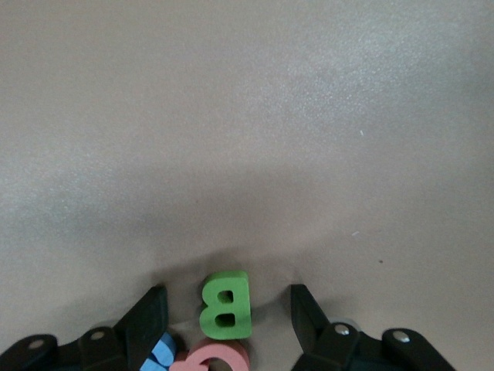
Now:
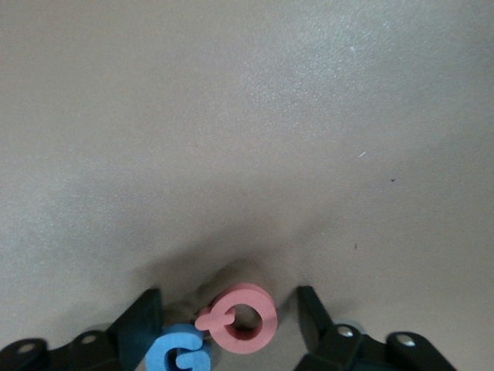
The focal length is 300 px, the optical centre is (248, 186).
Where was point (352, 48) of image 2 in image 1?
[361, 130]
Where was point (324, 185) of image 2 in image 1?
[314, 256]
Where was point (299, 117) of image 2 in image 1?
[300, 189]
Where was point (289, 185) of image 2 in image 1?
[280, 251]
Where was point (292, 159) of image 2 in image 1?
[287, 227]
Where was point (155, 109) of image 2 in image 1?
[162, 160]
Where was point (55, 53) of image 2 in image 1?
[73, 92]
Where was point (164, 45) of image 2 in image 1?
[180, 100]
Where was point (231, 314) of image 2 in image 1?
[206, 367]
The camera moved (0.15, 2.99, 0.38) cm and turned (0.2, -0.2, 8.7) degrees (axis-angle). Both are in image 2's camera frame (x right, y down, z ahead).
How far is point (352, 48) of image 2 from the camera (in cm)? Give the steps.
In image 1: (361, 130)
Lens distortion: small
Without the rotation = (361, 130) rotated by (-0.2, 0.2, -8.7) degrees = (352, 114)
Shift in y = 114 - 48 = 66 px
Pixels from centre = 114 - 186 = -72 px
Depth = (focal length * move down - pixels from centre * move ahead) / shift = (300 * 2.99 - (-72) * 0.38) / 66 = (897 - (-27.36)) / 66 = 924.36 / 66 = 14.0 cm
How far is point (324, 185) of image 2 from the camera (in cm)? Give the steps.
In image 1: (314, 256)
Lens distortion: small
Without the rotation = (314, 256) rotated by (-0.2, 0.2, -8.7) degrees = (325, 246)
Shift in y = 246 - 185 = 61 px
Pixels from centre = 246 - 186 = 60 px
Depth = (focal length * move down - pixels from centre * move ahead) / shift = (300 * 2.99 - 60 * 0.38) / 61 = (897 - 22.8) / 61 = 874.2 / 61 = 14.3 cm
